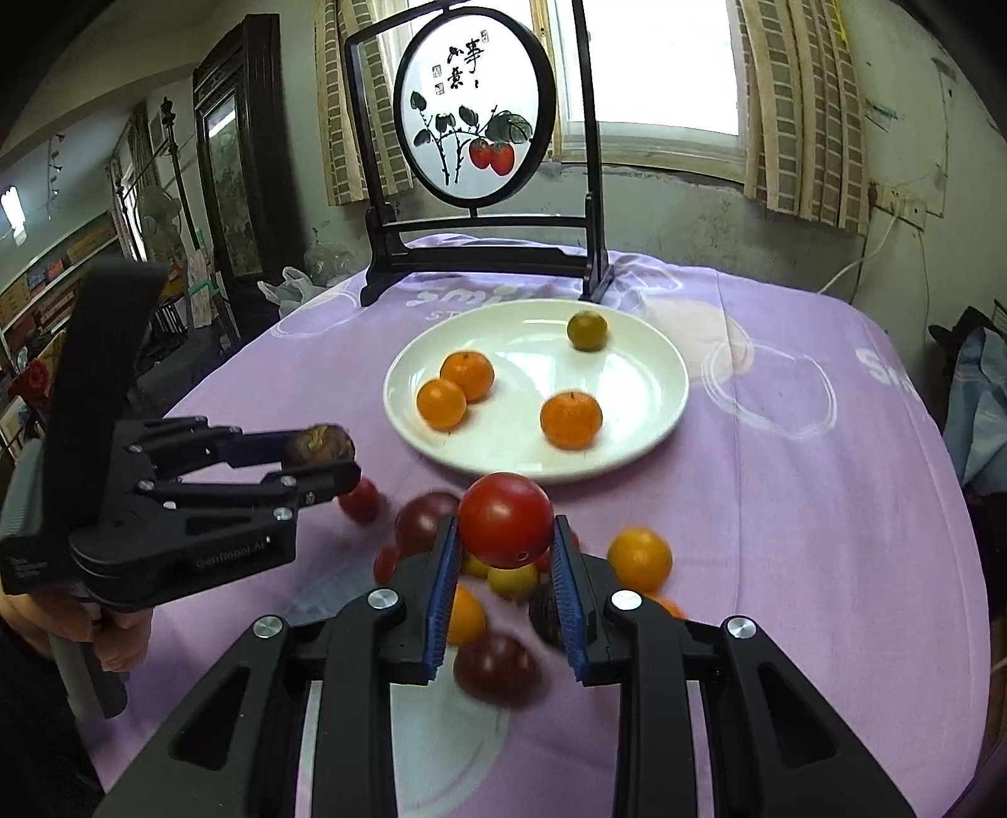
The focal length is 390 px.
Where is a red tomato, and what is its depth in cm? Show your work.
Position in the image: (505, 520)
Edge pixels: (505, 473), (505, 569)
Size in the image = 569 - 473 = 96 px
Physical size: about 2.9 cm
Distance from the camera = focal length * physical size / size in the image = 390 * 2.9 / 96 = 11.8 cm
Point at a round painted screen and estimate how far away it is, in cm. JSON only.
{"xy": [476, 104], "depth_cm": 35.5}
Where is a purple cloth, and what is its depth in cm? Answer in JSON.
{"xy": [818, 503], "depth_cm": 21.1}
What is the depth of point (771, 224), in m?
0.75
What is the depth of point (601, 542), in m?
0.23
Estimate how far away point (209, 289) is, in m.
1.35
